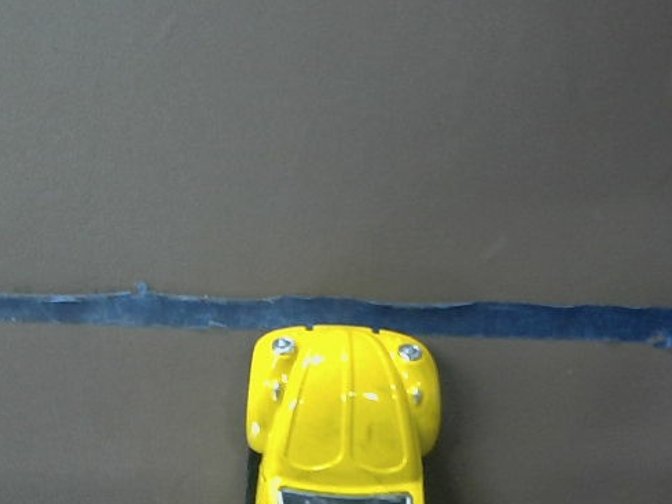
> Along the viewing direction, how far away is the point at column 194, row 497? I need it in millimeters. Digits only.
168
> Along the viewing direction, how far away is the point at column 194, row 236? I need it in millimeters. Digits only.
168
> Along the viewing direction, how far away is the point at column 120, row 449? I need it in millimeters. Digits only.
166
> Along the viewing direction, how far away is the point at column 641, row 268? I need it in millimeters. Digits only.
179
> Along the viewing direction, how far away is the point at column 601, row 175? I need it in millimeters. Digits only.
179
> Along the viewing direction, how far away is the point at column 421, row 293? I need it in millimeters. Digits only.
174
